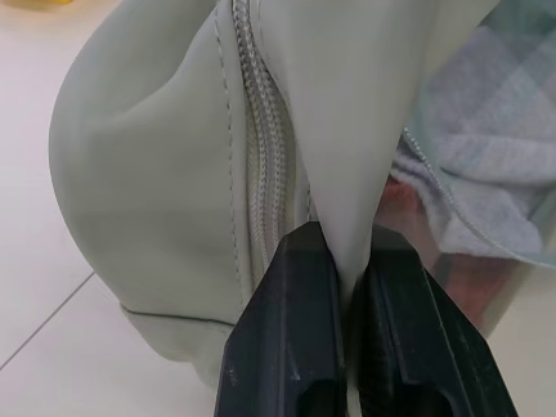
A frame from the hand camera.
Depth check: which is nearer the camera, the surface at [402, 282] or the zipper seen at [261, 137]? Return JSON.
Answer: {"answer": "surface at [402, 282]"}
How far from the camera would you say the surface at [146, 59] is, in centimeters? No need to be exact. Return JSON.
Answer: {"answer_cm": 11}
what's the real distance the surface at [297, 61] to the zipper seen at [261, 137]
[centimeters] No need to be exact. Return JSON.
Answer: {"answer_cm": 2}
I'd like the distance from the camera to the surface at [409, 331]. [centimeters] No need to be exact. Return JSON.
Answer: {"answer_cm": 6}
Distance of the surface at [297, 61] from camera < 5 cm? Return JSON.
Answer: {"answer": false}
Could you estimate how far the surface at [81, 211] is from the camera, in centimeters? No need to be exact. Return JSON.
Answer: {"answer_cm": 11}
